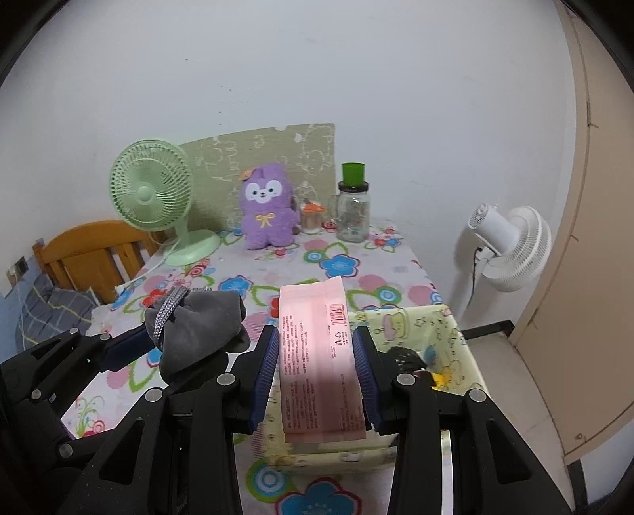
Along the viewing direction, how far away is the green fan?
About 385mm.
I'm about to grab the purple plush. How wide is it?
About 125mm, judging by the image.
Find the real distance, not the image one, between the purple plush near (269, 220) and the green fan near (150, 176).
They're about 295mm apart.
